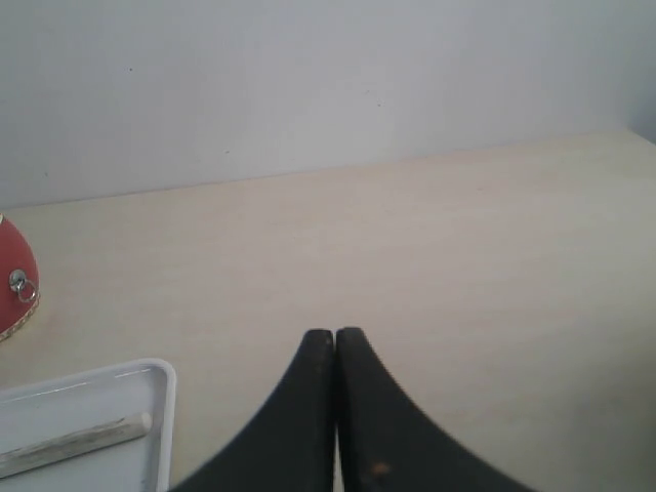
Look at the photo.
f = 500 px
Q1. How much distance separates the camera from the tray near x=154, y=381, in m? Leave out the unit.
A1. 0.380

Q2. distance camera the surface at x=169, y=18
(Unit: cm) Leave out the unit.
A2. 58.6

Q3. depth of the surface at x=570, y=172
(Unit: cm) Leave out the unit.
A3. 61.0

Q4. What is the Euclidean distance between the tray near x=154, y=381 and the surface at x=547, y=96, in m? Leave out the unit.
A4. 0.584

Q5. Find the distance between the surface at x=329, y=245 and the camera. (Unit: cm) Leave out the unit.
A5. 52.4

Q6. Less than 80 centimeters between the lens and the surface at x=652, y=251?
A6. yes

